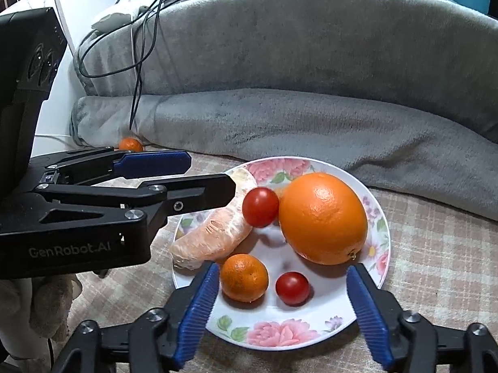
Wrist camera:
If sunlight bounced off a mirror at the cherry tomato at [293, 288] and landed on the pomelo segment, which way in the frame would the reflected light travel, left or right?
left
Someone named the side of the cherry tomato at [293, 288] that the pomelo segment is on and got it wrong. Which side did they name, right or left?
right
